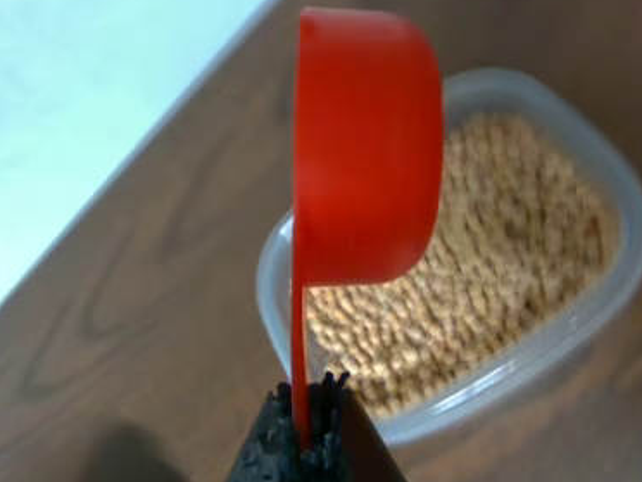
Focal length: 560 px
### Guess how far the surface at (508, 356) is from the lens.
Around 8.1 inches.

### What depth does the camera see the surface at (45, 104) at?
Around 15.8 inches.

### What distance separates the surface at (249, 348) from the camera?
Around 14.1 inches.

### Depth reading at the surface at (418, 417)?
Around 8.6 inches.

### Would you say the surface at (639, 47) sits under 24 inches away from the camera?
Yes.

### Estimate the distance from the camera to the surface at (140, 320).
Around 16.5 inches.

